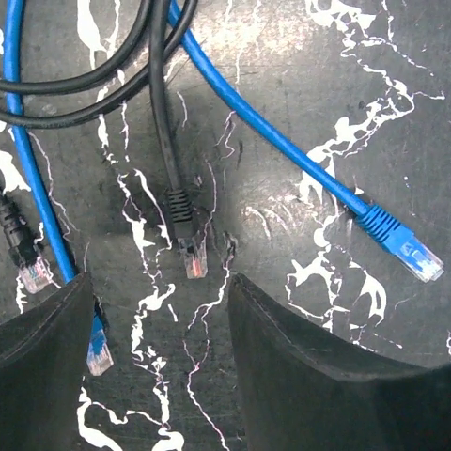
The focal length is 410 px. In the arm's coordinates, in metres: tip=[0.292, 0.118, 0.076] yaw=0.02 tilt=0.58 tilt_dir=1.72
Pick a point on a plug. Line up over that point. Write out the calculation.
Plug: pixel (389, 232)
Where the gripper would land: (158, 228)
Offset right in the image ≈ 0.105 m
Offset up in the image ≈ 0.006 m
Image right, in the arm's axes = (cos(yaw), sin(yaw)) = (cos(0.02), sin(0.02)) = (1.000, 0.020)
Image up, in the arm's axes = (-sin(yaw), cos(yaw)) = (-0.020, 1.000)
Move = offset right × image right + offset up × image up = 0.105 × (1.000, 0.020) + 0.006 × (-0.020, 1.000) = (0.105, 0.008) m
Goal = tip + move = (0.292, 0.118) + (0.105, 0.008) = (0.397, 0.126) m
Distance to move = √(0.105² + 0.008²) = 0.105 m
Lined up before the move (within 0.02 m)? 0.105 ≥ 0.02, so no
